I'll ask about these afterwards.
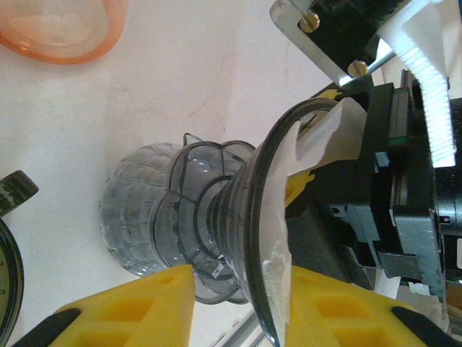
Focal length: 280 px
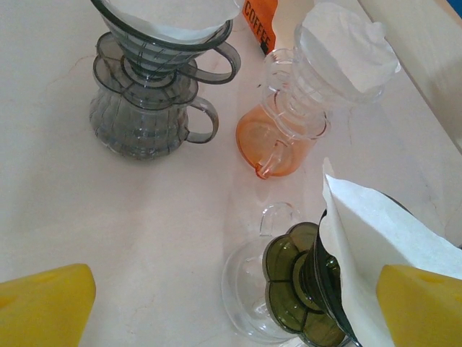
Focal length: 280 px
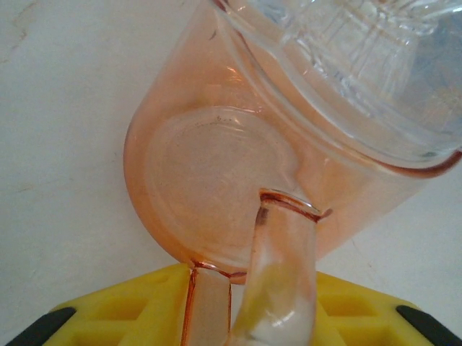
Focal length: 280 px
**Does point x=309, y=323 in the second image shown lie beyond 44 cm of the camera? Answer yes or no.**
no

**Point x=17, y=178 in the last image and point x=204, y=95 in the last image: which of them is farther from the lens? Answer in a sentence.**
Point x=204, y=95 in the last image is deeper.

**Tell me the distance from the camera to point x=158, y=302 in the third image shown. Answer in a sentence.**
Point x=158, y=302 in the third image shown sits about 6.7 cm away.

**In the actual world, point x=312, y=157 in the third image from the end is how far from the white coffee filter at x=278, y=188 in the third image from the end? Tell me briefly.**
roughly 2.1 cm

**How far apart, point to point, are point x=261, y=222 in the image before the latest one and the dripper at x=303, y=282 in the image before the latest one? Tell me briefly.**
Around 13.9 cm.

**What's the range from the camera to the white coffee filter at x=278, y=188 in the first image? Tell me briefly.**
Approximately 8.3 cm.

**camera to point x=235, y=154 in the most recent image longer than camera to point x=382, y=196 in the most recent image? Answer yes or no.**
no

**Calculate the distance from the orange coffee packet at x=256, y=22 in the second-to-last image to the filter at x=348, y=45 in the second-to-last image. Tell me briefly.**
Around 27.5 cm.

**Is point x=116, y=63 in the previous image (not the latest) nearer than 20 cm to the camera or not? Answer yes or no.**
no

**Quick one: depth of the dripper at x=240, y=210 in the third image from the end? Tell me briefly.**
9.3 cm.

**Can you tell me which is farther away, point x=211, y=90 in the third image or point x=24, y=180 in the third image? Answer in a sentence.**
Point x=211, y=90 in the third image is the more distant one.

